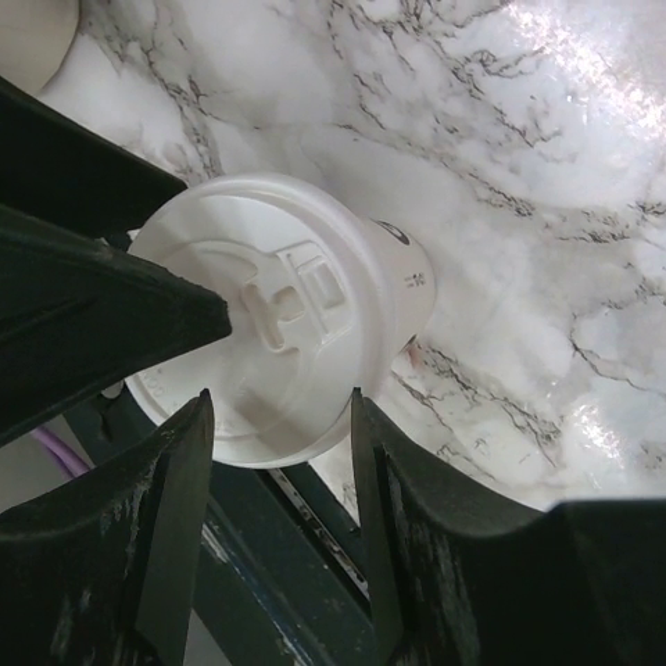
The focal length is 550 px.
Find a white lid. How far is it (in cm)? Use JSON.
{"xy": [267, 242], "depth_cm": 14.5}
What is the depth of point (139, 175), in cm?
19.4
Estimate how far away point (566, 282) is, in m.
0.22
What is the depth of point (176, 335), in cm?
13.6
